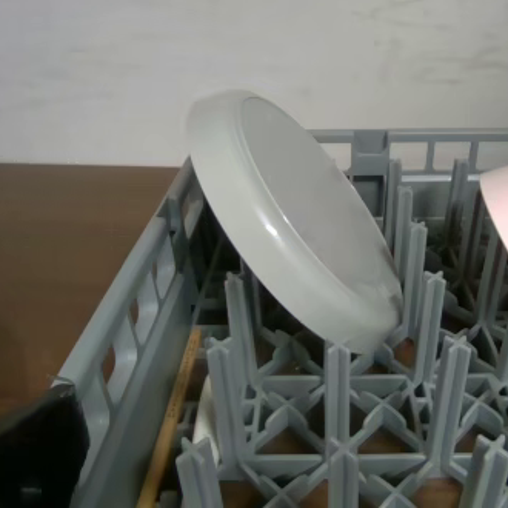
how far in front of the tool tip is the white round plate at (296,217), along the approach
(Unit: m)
0.157
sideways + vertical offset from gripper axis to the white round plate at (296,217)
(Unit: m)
left: 0.013, then down: 0.027
